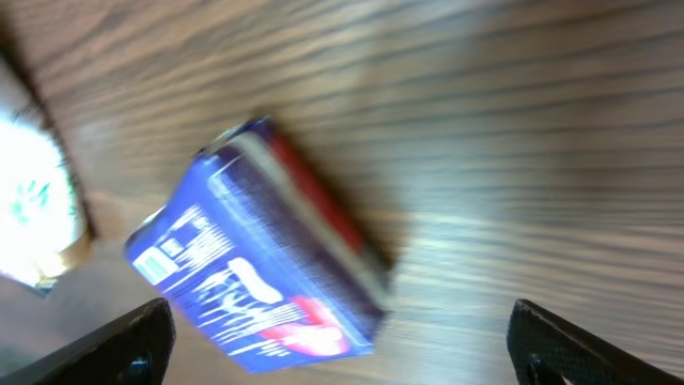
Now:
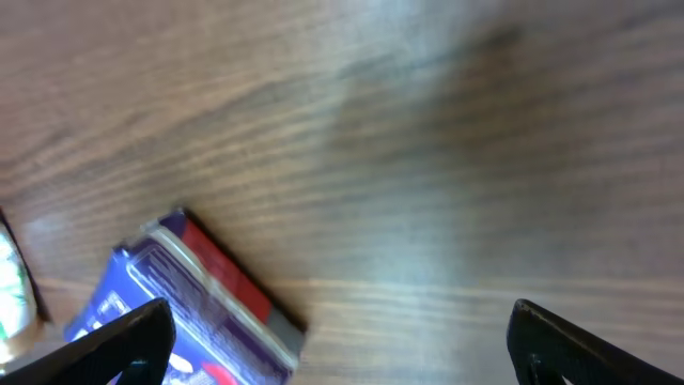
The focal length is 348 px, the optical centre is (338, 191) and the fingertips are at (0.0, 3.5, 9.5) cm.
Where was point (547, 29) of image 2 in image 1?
out of view
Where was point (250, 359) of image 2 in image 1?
[347, 296]
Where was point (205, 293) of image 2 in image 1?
[296, 218]
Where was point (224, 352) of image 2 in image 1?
[319, 286]
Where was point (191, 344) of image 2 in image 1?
[282, 275]
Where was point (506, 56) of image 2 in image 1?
out of view
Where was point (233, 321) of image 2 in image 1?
[327, 252]
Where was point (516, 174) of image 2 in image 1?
out of view
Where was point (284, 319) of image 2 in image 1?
[375, 255]
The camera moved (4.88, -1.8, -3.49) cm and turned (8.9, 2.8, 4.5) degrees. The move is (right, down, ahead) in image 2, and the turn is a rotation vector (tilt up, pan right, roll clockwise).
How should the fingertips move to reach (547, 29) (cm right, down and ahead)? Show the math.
Same point in image 1: out of view, so can't triangulate
Depth ~ 12.6 cm
Right of the camera = (x - centre x) * depth / focal length = (547 - 338) * 12.6 / 348 = 7.6 cm
Down from the camera = (y - centre y) * depth / focal length = (29 - 191) * 12.6 / 348 = -5.9 cm
Offset = (right, down, depth) - fingertips = (7.6, -5.9, 12.6) - (0.0, 3.5, 9.5) = (7.6, -9.4, 3.1) cm
Between the fingers? no
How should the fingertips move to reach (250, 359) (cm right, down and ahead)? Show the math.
Same point in image 1: (347, 296)
Lens distortion: small
With the camera's turn undone = (347, 296) rotated by (-8.9, -2.8, -4.5) degrees = (341, 358)
Shift in x = 341 - 250 = 91 px
Pixels from centre = 341 - 338 = 3 px
Depth = (focal length * move right - pixels from centre * move ahead) / shift = (348 * 4.88 - 3 * (-3.49)) / 91 = (1698.24 - (-10.47)) / 91 = 1708.71 / 91 = 18.8 cm
Right of the camera = (x - centre x) * depth / focal length = (250 - 338) * 18.8 / 348 = -4.8 cm
Down from the camera = (y - centre y) * depth / focal length = (359 - 191) * 18.8 / 348 = 9.1 cm
Offset = (right, down, depth) - fingertips = (-4.8, 9.1, 18.8) - (0.0, 3.5, 9.5) = (-4.8, 5.6, 9.3) cm
Between the fingers? no
